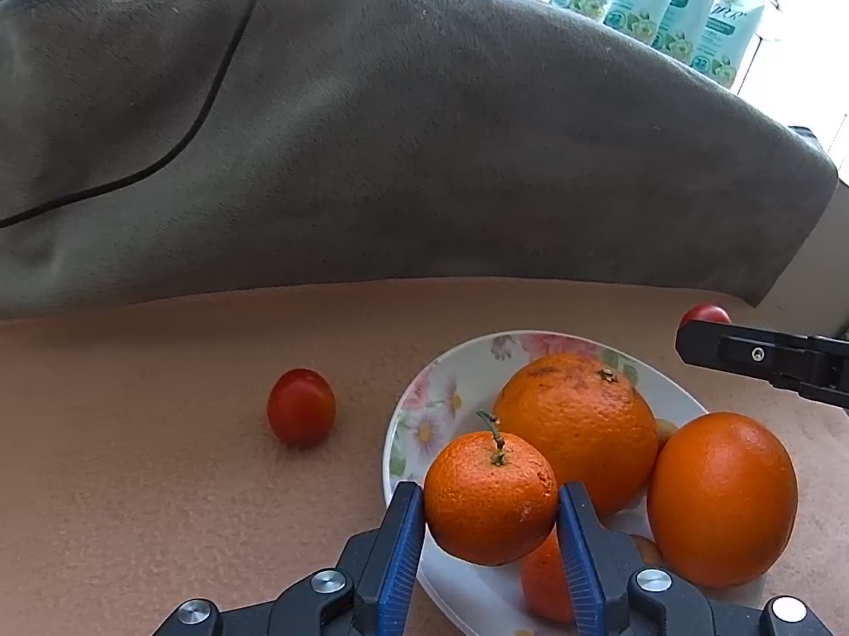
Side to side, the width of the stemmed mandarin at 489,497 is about three centimetres.
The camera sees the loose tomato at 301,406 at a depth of seventeen centimetres.
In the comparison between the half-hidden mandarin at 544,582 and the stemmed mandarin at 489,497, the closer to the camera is the stemmed mandarin.
